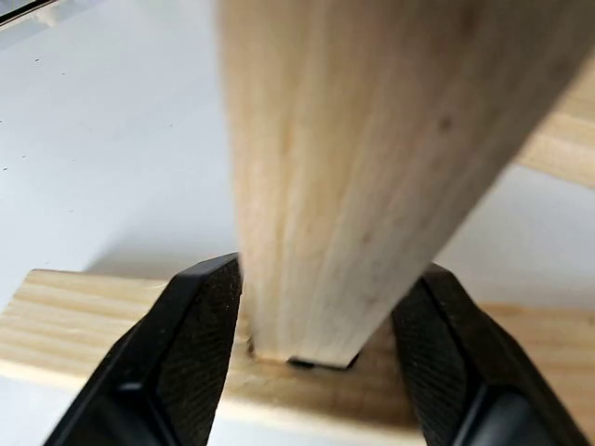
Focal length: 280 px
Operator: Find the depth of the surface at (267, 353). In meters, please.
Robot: 0.084 m
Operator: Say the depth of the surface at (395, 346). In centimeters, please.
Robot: 8.0 cm
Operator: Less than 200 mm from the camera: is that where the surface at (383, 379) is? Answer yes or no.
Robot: yes
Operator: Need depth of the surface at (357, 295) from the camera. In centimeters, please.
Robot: 6.1 cm
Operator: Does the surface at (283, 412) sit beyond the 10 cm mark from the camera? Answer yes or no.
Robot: no
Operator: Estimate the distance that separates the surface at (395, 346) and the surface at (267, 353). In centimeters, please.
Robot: 3.7 cm
